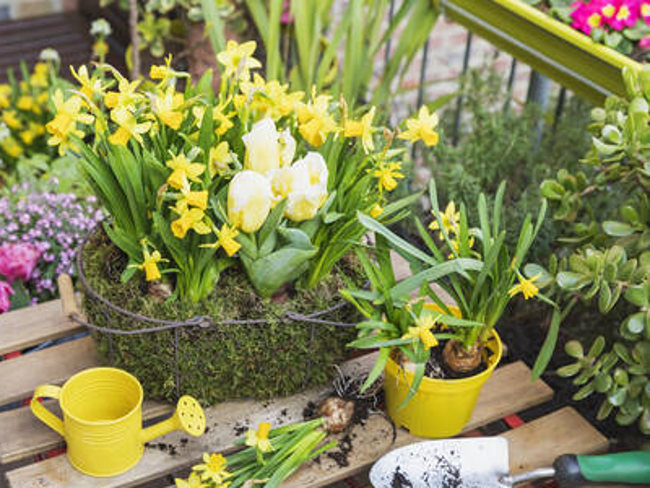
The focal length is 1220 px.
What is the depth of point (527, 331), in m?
1.750
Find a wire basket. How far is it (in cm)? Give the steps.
Location: (207, 337)
Edge pixels: (67, 311), (340, 360)
Apparent size = √((340 - 67)² + (360 - 311)²) = 277 px
Real size ≈ 30.7 cm
Depth = focal length · real size / apparent size = 1220 · 30.7 / 277 = 135.2 cm
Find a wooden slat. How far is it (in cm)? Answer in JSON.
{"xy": [216, 440], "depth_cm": 136.9}
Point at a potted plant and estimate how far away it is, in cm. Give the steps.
Location: (223, 225)
Edge pixels: (229, 43), (239, 394)
Apparent size = √((239 - 229)² + (394 - 43)²) = 351 px
Real size ≈ 38.2 cm
Depth = focal length · real size / apparent size = 1220 · 38.2 / 351 = 132.8 cm
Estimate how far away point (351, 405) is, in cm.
138.3
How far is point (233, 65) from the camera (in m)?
1.311
